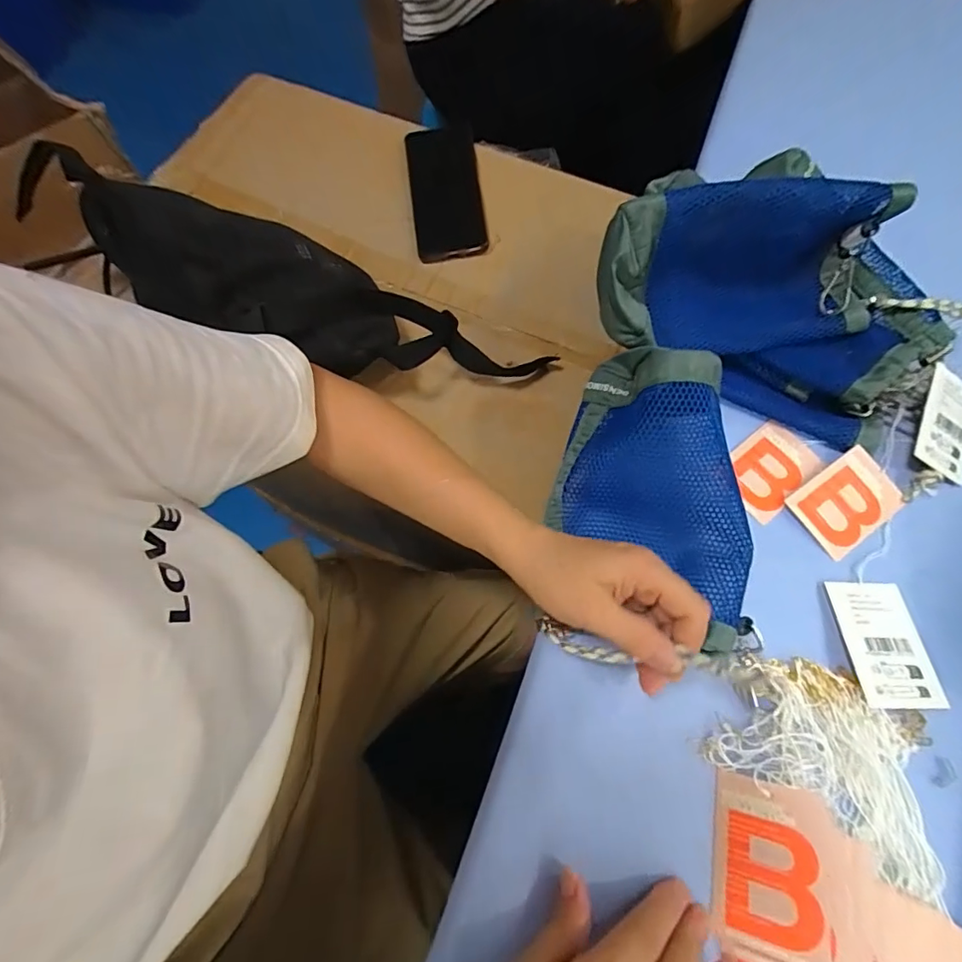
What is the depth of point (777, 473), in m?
0.383
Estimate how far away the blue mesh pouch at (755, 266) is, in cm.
38.5
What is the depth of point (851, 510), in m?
0.370
